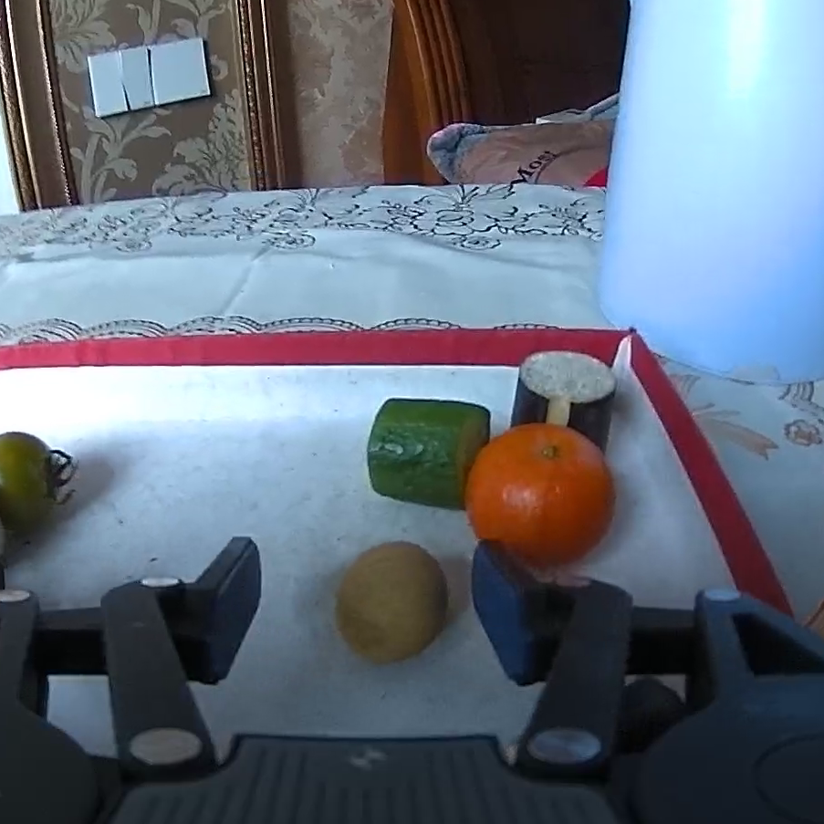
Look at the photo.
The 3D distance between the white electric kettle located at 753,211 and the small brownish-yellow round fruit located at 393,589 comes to 0.23 metres.
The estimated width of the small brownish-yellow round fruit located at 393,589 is 0.03 metres.
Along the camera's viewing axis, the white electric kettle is 0.26 metres out.
